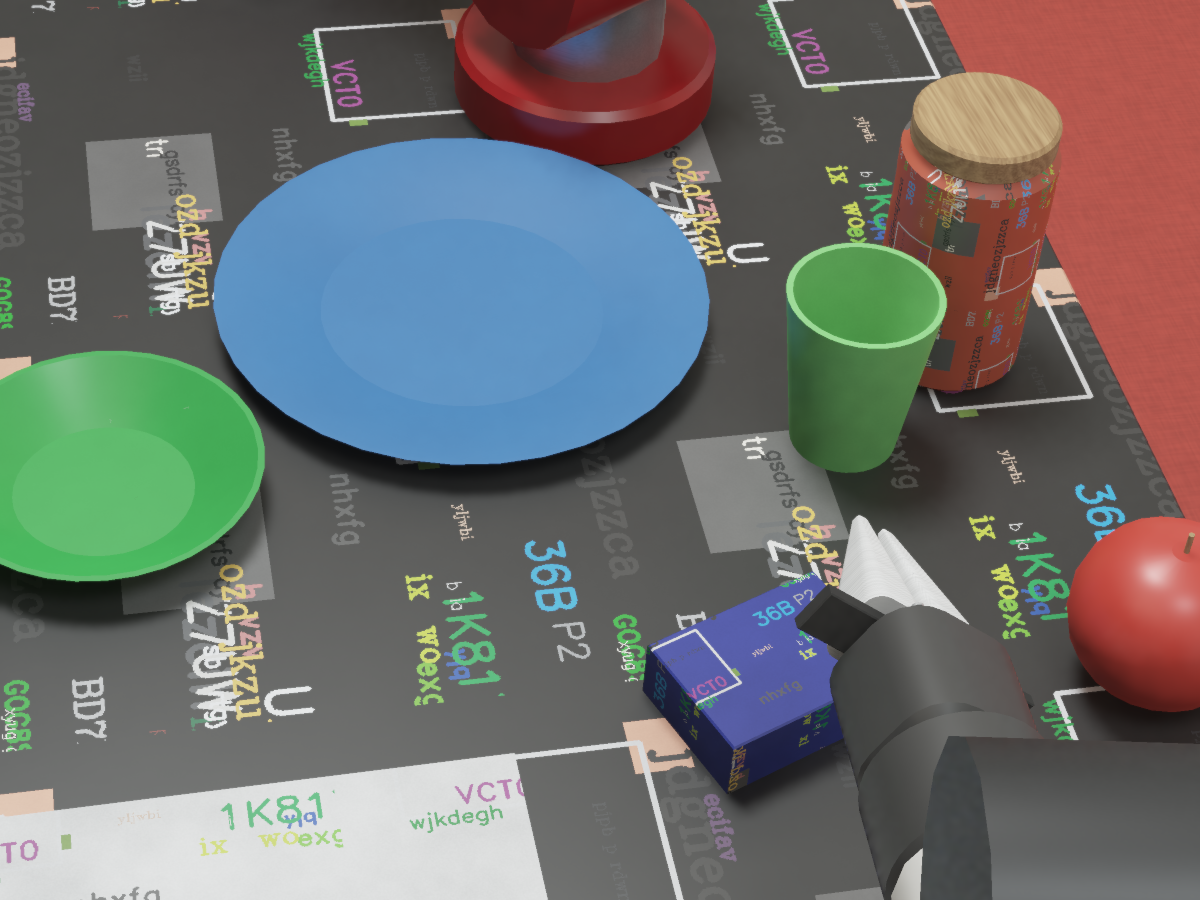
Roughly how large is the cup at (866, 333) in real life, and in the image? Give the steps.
Real span: about 10.4 cm
Opposite edges: (866, 243), (866, 469)
Span in the image = 469 - 243 = 226 px
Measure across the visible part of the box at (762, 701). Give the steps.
Real span: about 6.9 cm
Opposite edges: (722, 612), (790, 763)
Span in the image = sqrt((790 - 722)^2 + (763 - 612)^2) = 166 px
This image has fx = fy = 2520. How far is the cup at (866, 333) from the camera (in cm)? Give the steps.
Distance = focal length * real span / span in the image = 2520 * 10.4 / 226 = 116.0 cm
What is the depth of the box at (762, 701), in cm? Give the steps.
Distance = focal length * real span / span in the image = 2520 * 6.9 / 166 = 104.7 cm
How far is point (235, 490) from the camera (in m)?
1.112
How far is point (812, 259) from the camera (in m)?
1.139
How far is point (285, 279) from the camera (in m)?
1.224
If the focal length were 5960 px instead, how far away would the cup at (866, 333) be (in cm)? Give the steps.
Distance = focal length * real span / span in the image = 5960 * 10.4 / 226 = 274.3 cm
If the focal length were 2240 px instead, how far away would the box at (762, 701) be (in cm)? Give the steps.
Distance = focal length * real span / span in the image = 2240 * 6.9 / 166 = 93.1 cm
